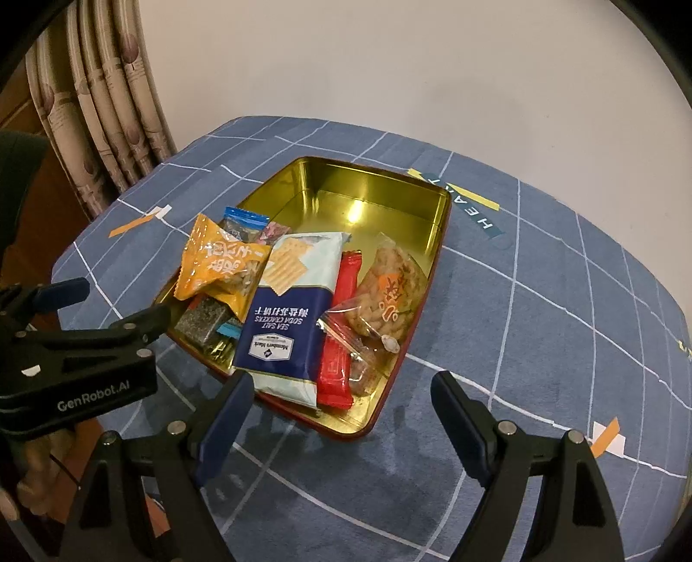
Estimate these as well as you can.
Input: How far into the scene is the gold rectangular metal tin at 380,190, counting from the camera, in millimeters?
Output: 265
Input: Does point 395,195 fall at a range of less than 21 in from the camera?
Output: yes
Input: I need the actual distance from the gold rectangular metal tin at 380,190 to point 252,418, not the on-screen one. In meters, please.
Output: 0.246
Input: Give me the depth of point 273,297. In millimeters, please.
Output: 170
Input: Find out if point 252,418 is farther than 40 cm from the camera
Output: no
